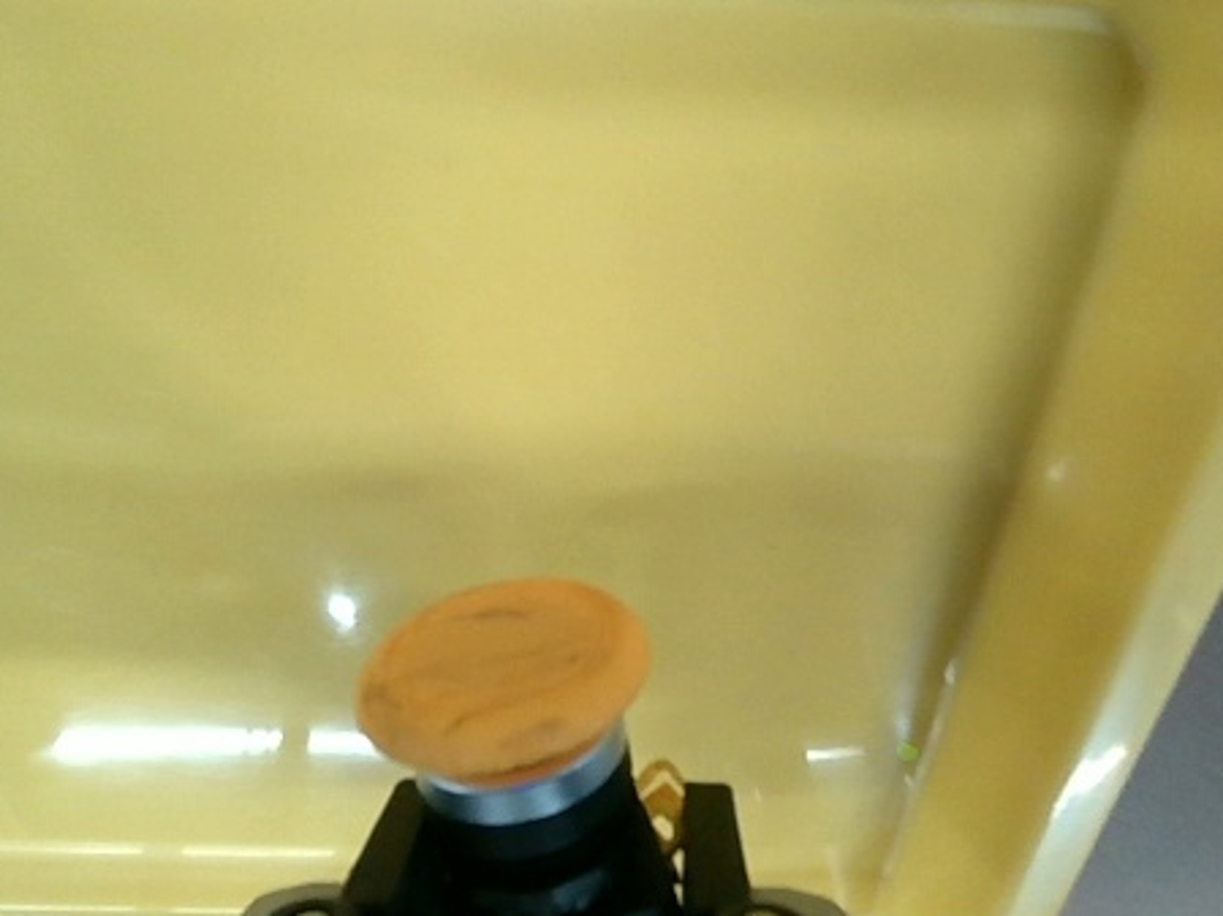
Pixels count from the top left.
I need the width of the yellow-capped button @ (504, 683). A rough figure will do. 0.04 metres
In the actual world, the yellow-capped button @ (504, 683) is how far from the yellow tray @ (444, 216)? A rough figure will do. 0.07 metres
